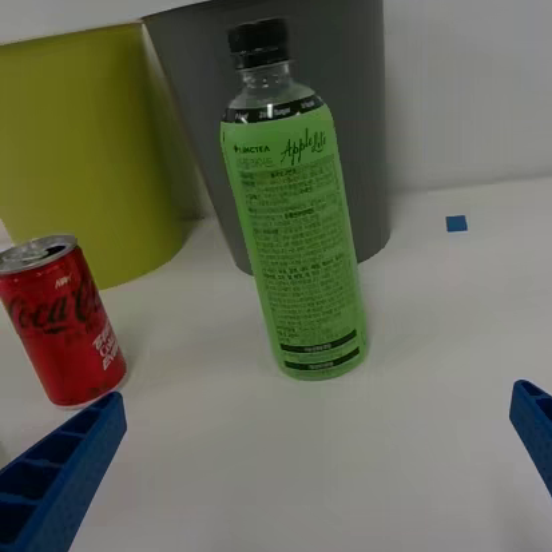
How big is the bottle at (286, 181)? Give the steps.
Physical span ≈ 20.5 cm
Endpoints: (254, 21), (326, 378)
Apparent span = √((326 − 254)² + (378 − 21)²) = 364 px
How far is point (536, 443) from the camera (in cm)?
12.7
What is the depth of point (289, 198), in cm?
27.4
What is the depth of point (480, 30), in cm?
51.6
